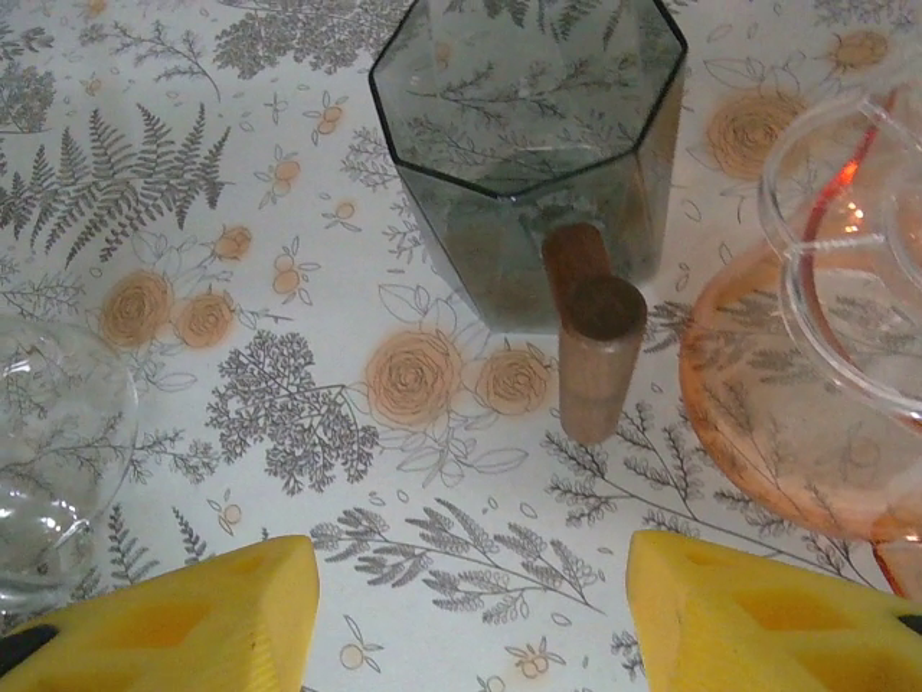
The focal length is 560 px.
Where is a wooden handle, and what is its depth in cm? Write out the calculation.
Position in the image: (600, 309)
Opposite edges: (559, 337), (644, 328)
Apparent span = √((644 − 559)² + (337 − 328)²) = 85 px
Actual span ≈ 1.9 cm
Depth = focal length × actual span / apparent span = 560 × 1.9 / 85 = 12.5 cm
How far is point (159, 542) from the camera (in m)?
0.229
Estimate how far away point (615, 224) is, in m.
0.155
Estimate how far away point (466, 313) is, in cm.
23.2
